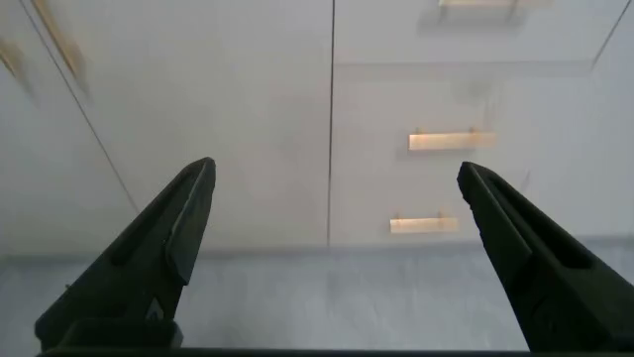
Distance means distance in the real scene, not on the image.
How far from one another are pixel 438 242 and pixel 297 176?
0.40 m

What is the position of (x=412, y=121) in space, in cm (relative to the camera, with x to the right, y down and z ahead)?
(17.8, -10.6, 59.8)

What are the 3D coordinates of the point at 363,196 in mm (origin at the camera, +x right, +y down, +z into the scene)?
(105, 40, 721)

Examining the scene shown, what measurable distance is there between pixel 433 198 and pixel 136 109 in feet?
2.07

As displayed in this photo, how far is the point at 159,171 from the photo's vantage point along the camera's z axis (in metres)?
0.66

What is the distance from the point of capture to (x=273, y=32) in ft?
1.59

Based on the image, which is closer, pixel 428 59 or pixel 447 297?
pixel 428 59

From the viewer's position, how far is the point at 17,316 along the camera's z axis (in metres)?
0.71

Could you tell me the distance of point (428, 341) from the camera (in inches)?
25.52

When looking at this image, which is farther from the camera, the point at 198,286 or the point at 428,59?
the point at 198,286

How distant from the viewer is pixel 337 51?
20.00 inches

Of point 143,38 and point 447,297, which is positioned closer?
point 143,38

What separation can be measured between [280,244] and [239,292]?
0.477 ft

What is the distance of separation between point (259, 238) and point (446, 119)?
499 mm

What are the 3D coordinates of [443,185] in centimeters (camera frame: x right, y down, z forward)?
(27.6, 1.6, 70.3)

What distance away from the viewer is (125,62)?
1.663 ft

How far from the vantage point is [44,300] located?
0.73 m

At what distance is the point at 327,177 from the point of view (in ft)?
2.23

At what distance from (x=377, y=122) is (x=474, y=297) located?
17.73 inches

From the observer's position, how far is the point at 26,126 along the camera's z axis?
566 millimetres

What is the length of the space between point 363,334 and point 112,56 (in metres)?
0.67
